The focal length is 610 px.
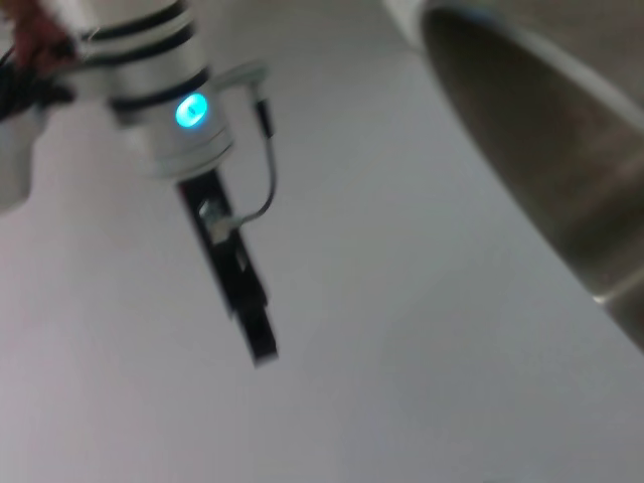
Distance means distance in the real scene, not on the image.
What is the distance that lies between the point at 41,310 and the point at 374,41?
30.4 centimetres

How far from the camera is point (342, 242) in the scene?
440 millimetres

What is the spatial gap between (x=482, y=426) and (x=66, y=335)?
11.95 inches

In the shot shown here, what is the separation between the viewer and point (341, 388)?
43.9 centimetres

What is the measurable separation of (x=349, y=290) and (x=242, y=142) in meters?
0.129

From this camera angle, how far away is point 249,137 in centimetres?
42.7

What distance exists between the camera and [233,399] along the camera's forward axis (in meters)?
0.446

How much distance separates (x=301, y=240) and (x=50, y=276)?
181mm

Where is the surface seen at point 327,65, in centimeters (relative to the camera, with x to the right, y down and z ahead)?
(0.8, -12.2, 42.0)

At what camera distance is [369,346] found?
43.7cm

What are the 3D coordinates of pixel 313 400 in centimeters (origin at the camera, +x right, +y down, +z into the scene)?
(-0.1, 11.3, 44.1)

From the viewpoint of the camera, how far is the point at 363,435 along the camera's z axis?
17.14 inches

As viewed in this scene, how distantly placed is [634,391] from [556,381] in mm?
53

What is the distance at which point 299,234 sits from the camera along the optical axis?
0.441 m

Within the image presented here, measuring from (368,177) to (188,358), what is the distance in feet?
0.609

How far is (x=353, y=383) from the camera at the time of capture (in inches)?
17.24

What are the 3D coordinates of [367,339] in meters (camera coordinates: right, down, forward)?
(0.037, 0.068, 0.438)

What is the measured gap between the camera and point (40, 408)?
0.455m
